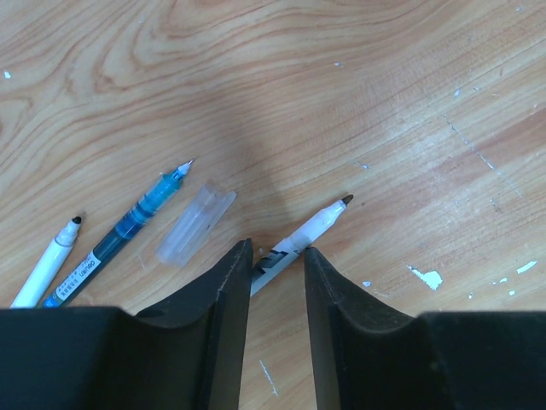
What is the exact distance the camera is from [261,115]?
14.0 centimetres

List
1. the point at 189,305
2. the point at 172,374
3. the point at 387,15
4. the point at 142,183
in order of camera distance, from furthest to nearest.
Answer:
the point at 142,183
the point at 387,15
the point at 189,305
the point at 172,374

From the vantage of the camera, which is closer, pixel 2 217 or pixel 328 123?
pixel 328 123

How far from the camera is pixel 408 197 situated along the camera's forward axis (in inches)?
5.63

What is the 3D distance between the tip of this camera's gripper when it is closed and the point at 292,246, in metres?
0.007

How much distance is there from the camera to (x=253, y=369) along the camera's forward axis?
0.555 feet

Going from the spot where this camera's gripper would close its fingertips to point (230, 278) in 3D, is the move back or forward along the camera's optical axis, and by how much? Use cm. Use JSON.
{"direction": "back", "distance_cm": 4.8}

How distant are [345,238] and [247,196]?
1.86 inches

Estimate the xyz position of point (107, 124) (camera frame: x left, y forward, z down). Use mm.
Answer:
(75, 145, -37)

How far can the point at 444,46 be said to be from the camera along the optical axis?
128 millimetres

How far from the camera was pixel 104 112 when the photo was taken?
14.4 cm

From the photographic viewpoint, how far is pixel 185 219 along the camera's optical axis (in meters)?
0.146

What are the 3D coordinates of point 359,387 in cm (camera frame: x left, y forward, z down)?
(-1.4, 5.7, 3.1)

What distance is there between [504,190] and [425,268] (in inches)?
1.84

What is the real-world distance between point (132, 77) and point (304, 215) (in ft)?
0.309

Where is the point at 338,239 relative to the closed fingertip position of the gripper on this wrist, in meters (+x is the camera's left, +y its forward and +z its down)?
(-0.028, 0.000, -0.004)

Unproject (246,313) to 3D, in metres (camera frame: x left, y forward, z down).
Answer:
(0.013, 0.141, 0.044)

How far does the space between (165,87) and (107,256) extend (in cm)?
8.0

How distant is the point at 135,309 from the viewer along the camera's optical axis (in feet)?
0.545

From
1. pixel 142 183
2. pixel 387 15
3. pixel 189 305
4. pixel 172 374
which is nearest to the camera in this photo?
pixel 172 374

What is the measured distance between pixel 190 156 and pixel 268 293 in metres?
0.072

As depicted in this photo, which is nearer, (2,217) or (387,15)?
(387,15)

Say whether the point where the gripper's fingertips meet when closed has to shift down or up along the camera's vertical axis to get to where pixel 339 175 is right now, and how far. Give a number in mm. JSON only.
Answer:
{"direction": "up", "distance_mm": 32}

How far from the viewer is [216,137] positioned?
143 mm

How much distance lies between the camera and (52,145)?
0.491 feet

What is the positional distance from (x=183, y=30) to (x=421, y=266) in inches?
5.65
